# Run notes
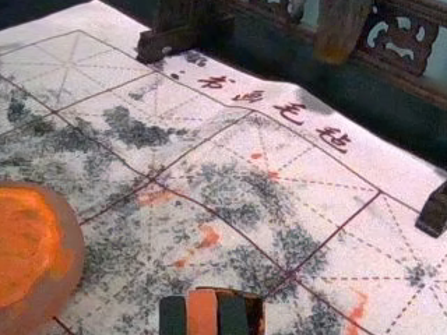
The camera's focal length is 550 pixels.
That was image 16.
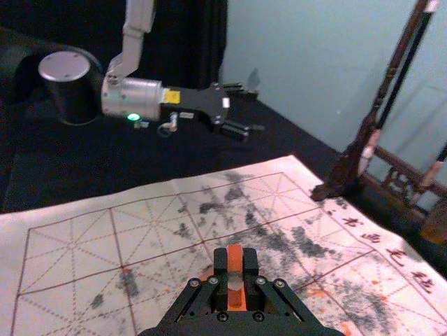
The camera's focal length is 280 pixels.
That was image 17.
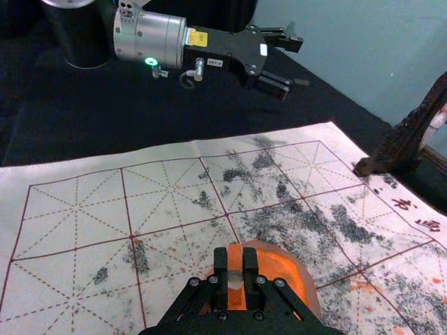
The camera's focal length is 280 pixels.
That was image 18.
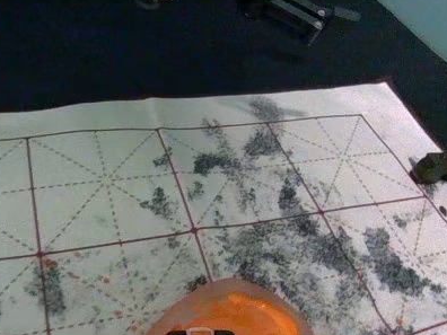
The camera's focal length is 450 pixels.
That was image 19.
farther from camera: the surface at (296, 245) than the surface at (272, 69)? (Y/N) N
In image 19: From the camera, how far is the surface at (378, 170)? approximately 379 millimetres
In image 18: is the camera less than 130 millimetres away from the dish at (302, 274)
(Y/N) N
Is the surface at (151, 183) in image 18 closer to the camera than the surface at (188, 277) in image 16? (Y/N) N
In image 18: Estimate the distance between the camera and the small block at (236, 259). approximately 151 millimetres
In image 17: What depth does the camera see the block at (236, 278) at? approximately 150 millimetres
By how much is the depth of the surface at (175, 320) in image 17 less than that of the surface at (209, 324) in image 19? 127 millimetres
